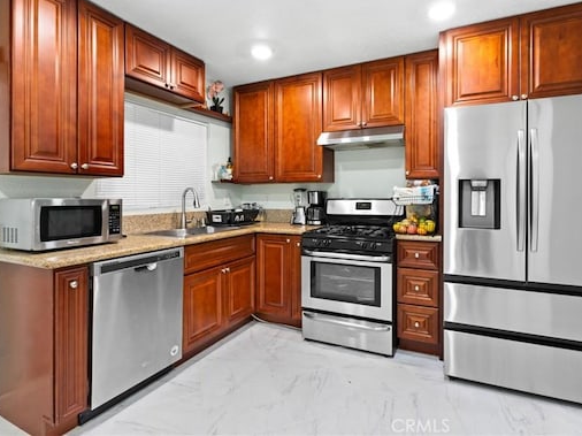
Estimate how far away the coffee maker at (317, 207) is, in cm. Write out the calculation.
Opposite edges: (317, 190), (315, 225)
Real span ~ 36.9 cm
Apparent span = sqrt((317 - 315)**2 + (225 - 190)**2) = 35 px
Focal length ~ 350 px
Depth = focal length * real span / apparent span = 350 * 36.9 / 35 = 369.0 cm
